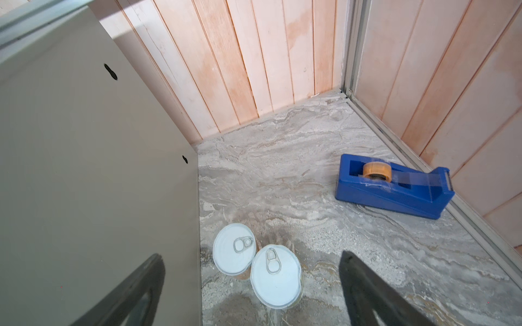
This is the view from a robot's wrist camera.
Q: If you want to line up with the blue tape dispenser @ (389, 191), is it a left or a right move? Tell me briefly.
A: Easy: right.
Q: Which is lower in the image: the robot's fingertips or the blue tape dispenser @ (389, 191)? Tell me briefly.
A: In the image, the robot's fingertips appear lower than the blue tape dispenser @ (389, 191).
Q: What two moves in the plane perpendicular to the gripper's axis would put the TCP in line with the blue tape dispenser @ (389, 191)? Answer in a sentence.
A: It's 22.5 centimetres right and 8.3 centimetres down in the gripper's frame.
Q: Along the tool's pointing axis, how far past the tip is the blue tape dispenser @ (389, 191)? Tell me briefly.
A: Around 16.9 centimetres forward.
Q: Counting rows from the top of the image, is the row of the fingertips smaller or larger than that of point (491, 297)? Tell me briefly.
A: The row number is smaller for the fingertips.
